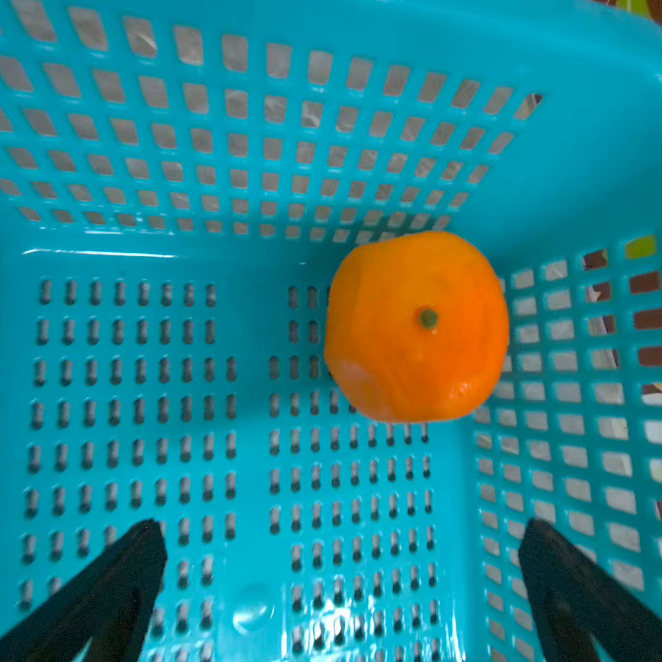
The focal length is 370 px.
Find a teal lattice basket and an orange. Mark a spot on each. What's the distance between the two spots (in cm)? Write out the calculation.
Teal lattice basket: pixel (102, 182), depth ≈ 12.5 cm
Orange: pixel (418, 311), depth ≈ 13.1 cm
Difference across the image ≈ 11.5 cm
Depth difference = 13.1 - 12.5 = 0.6 cm
Total distance = sqrt(difference across the image^2 + depth difference^2) = sqrt(11.5^2 + 0.6^2) = 11.5 cm
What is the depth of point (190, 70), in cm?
9.5
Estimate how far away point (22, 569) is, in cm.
13.5
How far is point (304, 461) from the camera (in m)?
0.165
